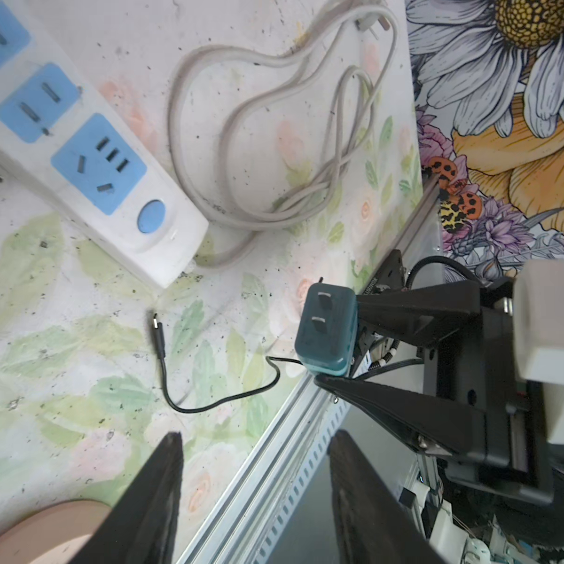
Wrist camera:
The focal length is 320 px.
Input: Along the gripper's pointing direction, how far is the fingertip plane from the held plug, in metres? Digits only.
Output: 0.080
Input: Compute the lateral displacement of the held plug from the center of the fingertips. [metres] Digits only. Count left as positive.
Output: -0.037
